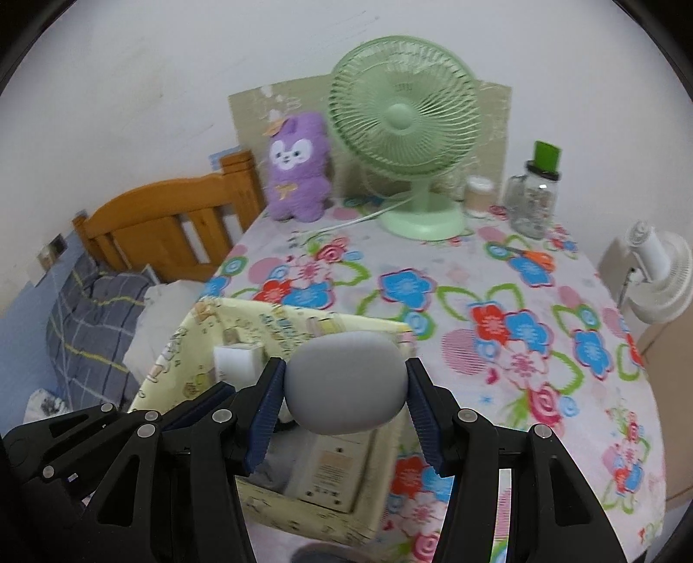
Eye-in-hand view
Question: I need to know if point (173, 188) is closer than 24cm to the camera. (Y/N)
Answer: N

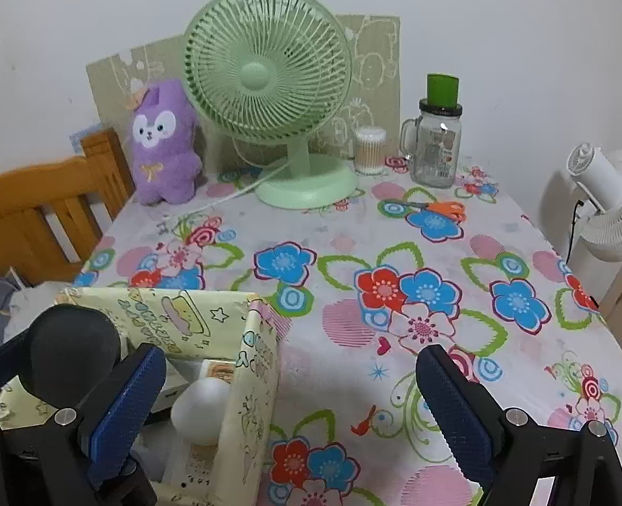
Question: I need to know if point (314, 322) is closer than 21cm to the camera. (Y/N)
Answer: N

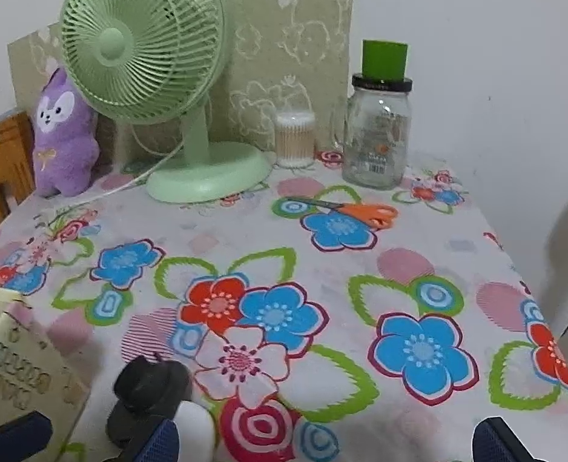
Question: I need to know if point (551, 456) is closer than 9cm to the camera. (Y/N)
Answer: N

